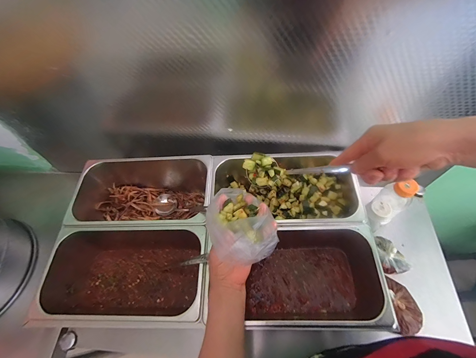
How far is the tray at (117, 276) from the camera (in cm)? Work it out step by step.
Endpoints: (43, 277), (204, 275)
Actual size ≈ 35.0 cm
Apparent size = √((204 - 43)² + (277 - 275)²) = 161 px
Focal length ≈ 240 px
Depth = focal length × actual size / apparent size = 240 × 35.0 / 161 = 52.2 cm
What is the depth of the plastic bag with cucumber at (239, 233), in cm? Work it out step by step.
Endpoints: (240, 189), (240, 264)
Actual size ≈ 12.8 cm
Apparent size = 264 - 189 = 75 px
Depth = focal length × actual size / apparent size = 240 × 12.8 / 75 = 41.0 cm
